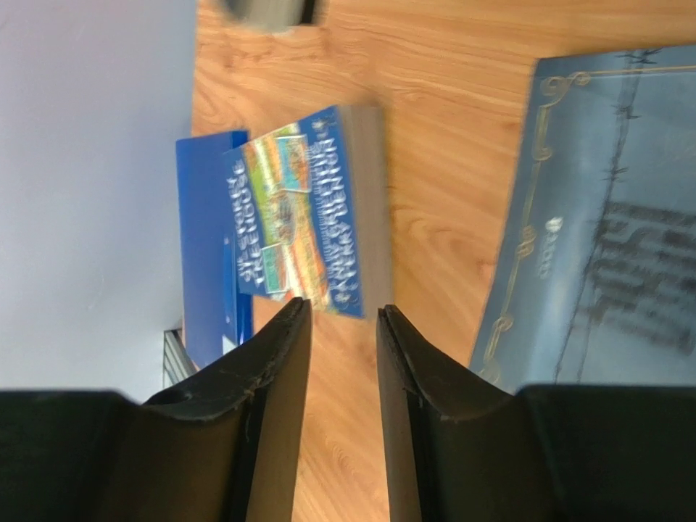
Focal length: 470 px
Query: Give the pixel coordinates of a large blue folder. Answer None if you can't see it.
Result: (209, 240)
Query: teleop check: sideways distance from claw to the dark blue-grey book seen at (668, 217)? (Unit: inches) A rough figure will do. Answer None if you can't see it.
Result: right: 4
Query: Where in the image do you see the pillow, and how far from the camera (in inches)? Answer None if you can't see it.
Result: None
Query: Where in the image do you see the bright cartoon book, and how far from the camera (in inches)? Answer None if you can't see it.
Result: (302, 222), 13 inches
